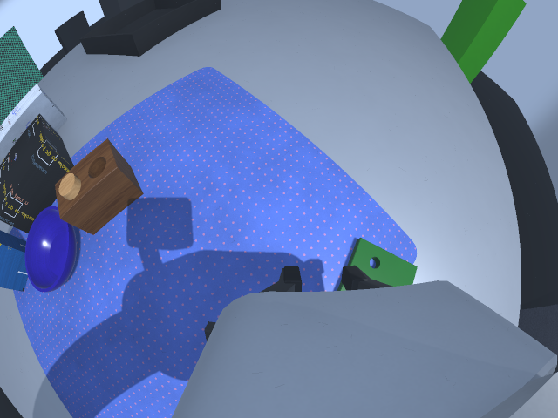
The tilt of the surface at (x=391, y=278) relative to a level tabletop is 0°.
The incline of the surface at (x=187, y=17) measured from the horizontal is 90°.
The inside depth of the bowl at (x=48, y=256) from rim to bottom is 25 mm.
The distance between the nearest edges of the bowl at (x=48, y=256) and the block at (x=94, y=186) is 8 mm.
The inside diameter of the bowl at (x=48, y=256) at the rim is 78 mm.
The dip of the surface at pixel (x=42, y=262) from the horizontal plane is 47°.
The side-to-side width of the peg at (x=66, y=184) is 20 mm.
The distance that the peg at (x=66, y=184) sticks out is 9 mm.
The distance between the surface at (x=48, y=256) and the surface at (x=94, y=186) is 126 mm.
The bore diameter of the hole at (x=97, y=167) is 20 mm.
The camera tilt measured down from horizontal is 68°.
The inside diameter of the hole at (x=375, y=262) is 10 mm.
